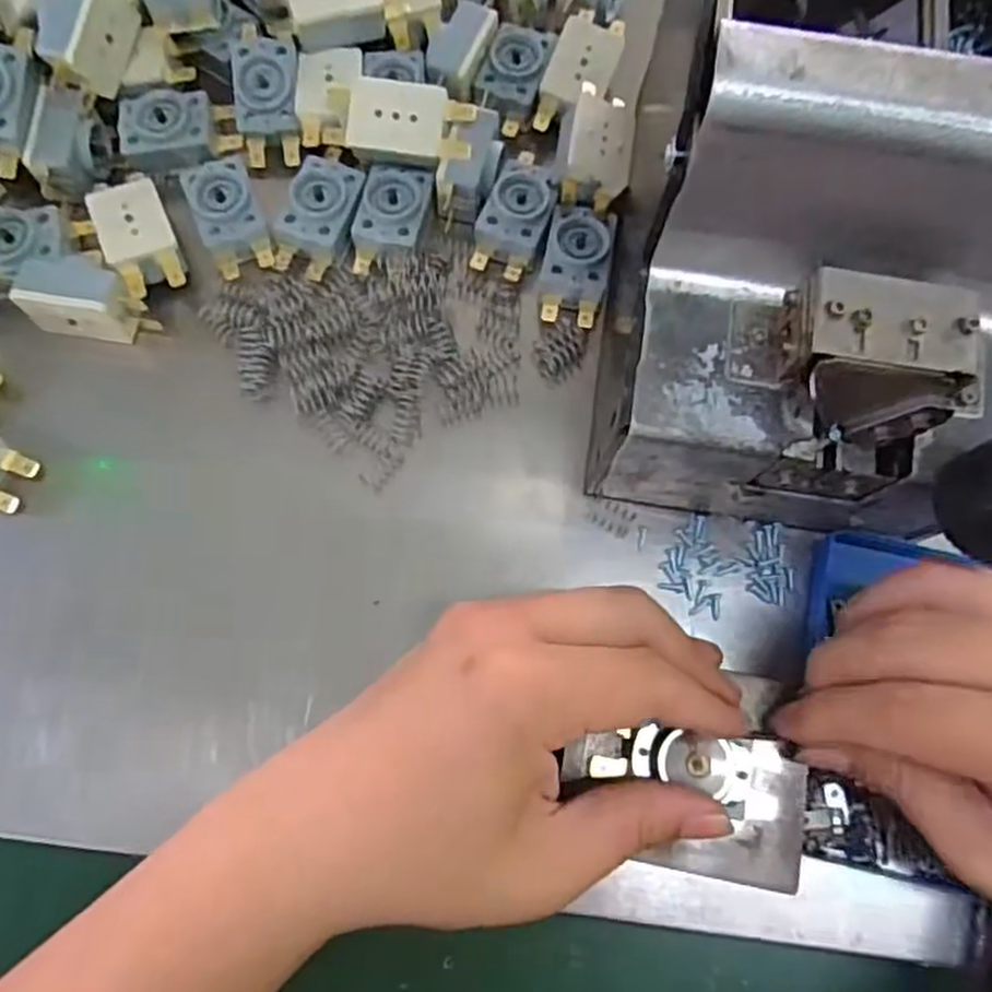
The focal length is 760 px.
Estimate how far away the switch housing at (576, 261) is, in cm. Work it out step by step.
Edges: (576, 206), (553, 323)
True size ≈ 4.8 cm
Apparent size = √((576 − 553)² + (323 − 206)²) = 119 px
Distance from the camera = focal length × true size ÷ apparent size = 760 × 4.8 ÷ 119 = 30.7 cm
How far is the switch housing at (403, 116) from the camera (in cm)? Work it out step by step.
Edges: (349, 101), (476, 117)
True size ≈ 5.1 cm
Apparent size = √((476 − 349)² + (117 − 101)²) = 128 px
Distance from the camera = focal length × true size ÷ apparent size = 760 × 5.1 ÷ 128 = 30.3 cm
